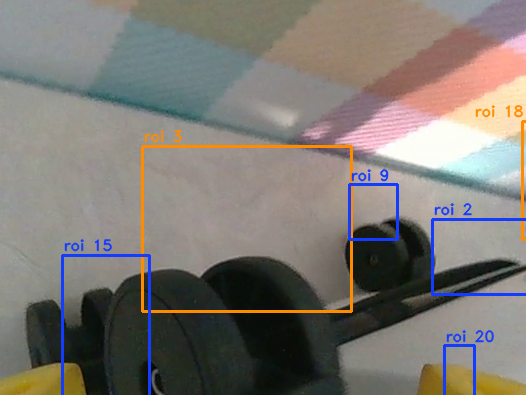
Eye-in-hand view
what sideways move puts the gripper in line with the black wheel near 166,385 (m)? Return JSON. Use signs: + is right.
{"right_m": -0.020}

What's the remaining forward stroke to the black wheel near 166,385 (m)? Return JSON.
{"result_m": 0.021}

